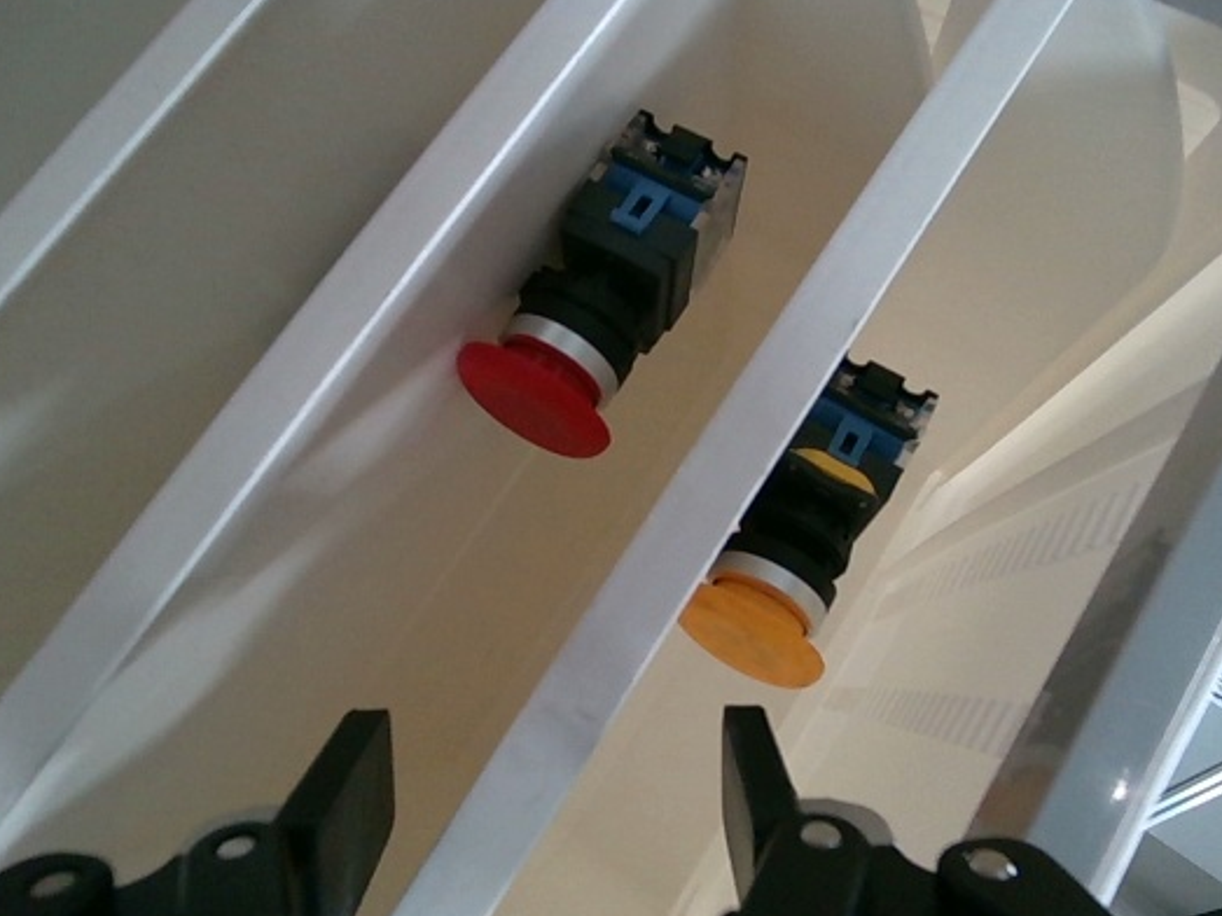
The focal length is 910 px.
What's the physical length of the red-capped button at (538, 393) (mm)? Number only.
37

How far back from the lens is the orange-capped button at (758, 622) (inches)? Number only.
7.9

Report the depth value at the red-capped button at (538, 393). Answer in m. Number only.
0.193

